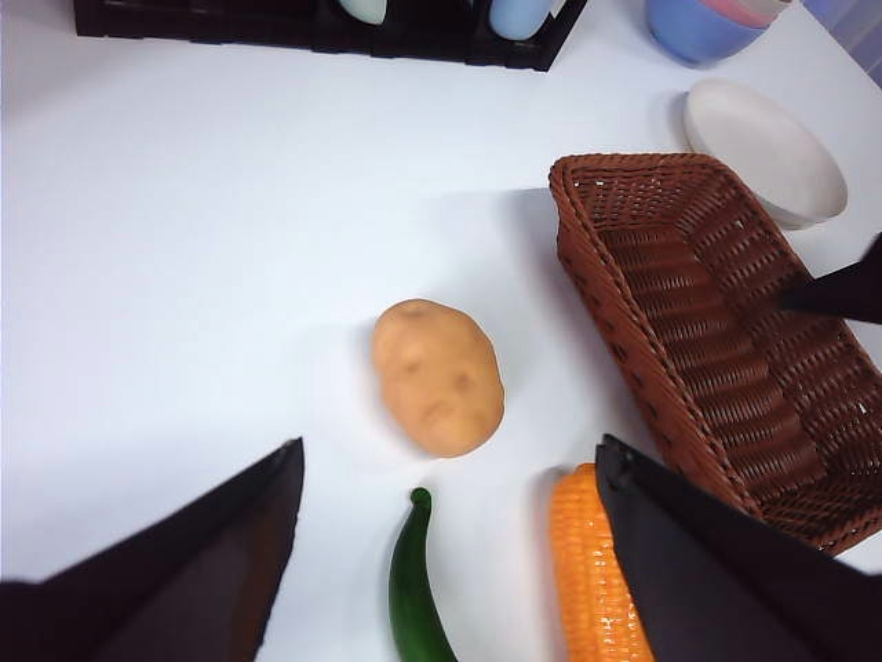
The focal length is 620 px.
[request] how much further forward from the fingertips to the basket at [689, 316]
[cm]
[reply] Around 33.7 cm.
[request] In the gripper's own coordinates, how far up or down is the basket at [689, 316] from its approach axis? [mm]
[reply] Down: 85 mm.
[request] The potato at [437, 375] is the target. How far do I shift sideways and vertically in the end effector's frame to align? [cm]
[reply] Left: 0.7 cm, then down: 5.9 cm.
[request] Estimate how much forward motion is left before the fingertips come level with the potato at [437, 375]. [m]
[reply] Around 0.171 m.
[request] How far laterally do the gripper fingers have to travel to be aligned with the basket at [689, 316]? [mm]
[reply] Right: 182 mm.
